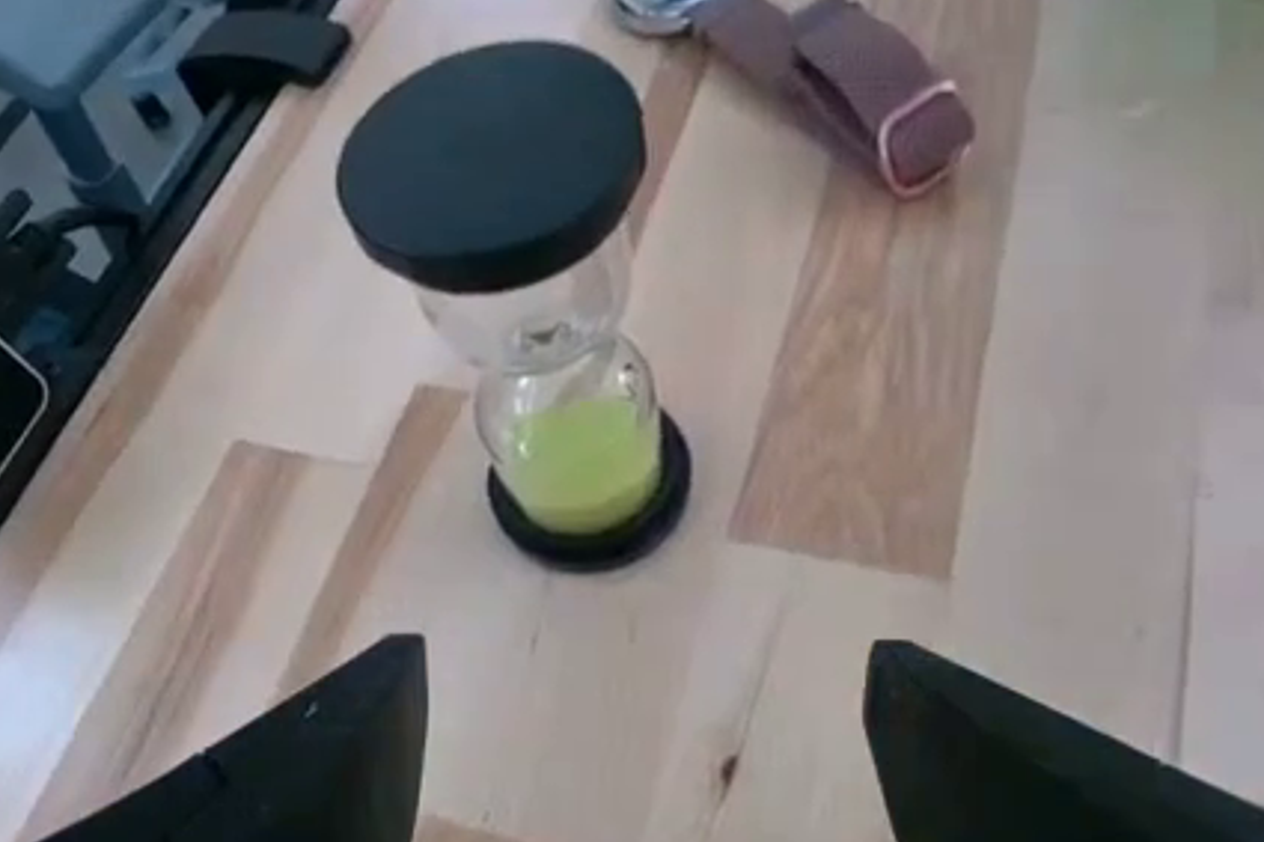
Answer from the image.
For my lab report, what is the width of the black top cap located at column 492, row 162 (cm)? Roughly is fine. 4
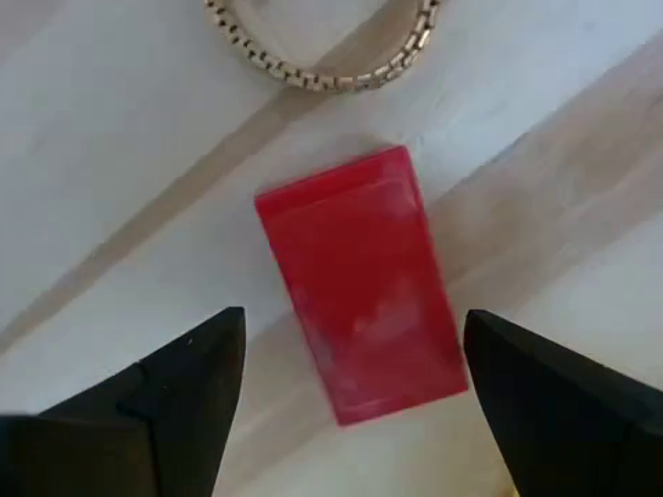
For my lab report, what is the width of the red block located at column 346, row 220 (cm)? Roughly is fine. 3
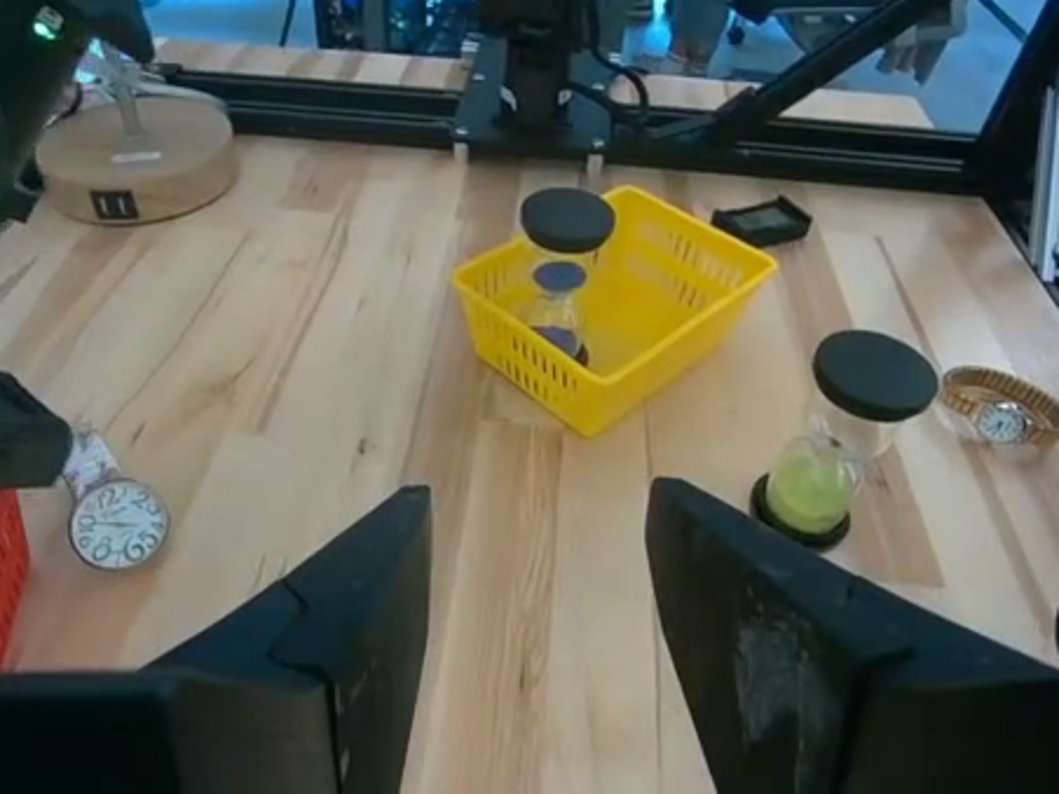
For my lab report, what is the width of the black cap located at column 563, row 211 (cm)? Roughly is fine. 5
